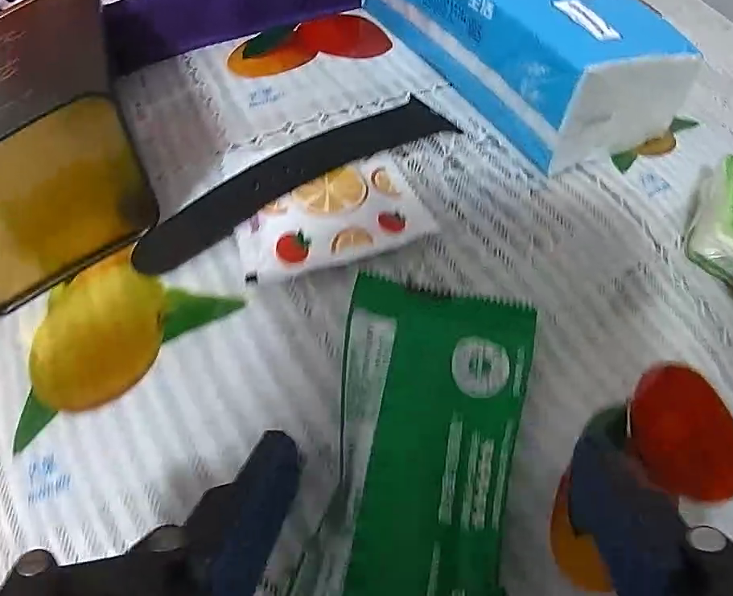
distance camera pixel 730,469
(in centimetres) 11.9 cm.
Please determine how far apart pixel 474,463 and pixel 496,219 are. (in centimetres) 8.6 cm.
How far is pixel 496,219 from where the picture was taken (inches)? 6.6 in.
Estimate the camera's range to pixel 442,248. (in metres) 0.159 m.
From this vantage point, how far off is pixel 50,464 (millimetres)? 117 mm.
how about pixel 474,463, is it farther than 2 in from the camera Yes.
